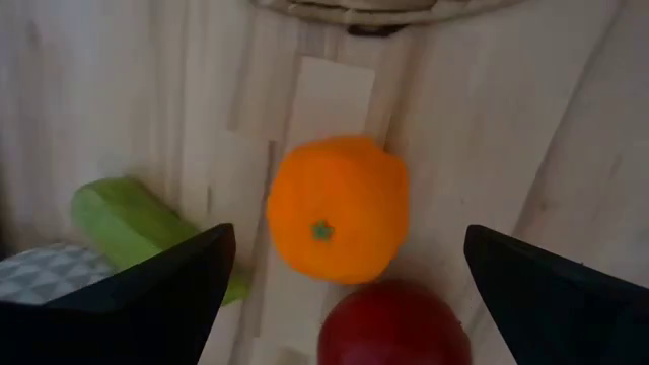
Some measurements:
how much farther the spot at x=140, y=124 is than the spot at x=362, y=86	4cm
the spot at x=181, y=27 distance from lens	18cm
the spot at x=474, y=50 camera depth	16cm
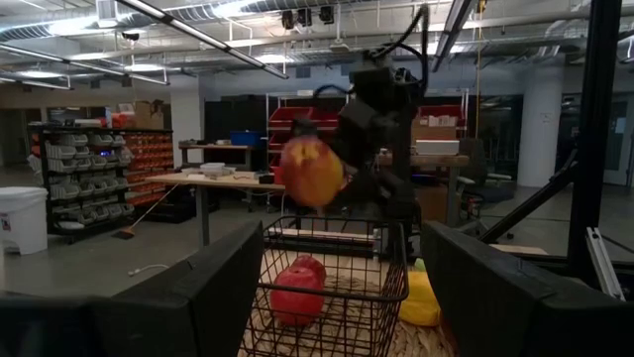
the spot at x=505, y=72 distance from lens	492cm
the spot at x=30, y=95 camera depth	532cm
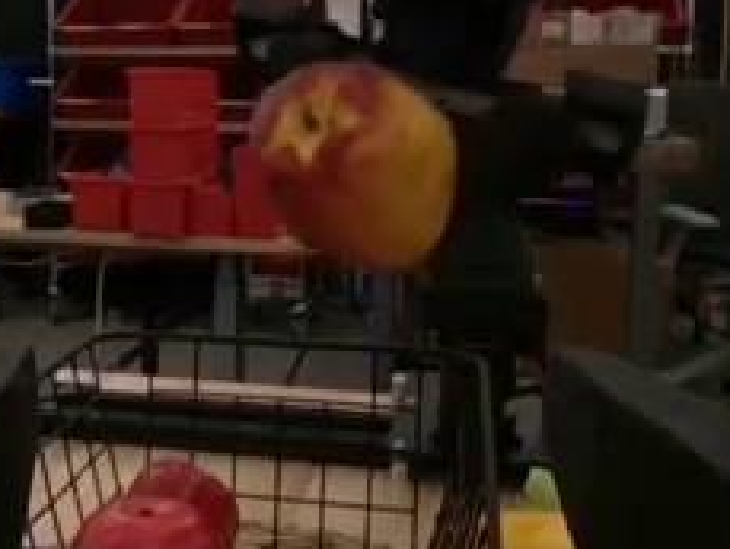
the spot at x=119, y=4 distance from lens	376cm
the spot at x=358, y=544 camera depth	65cm
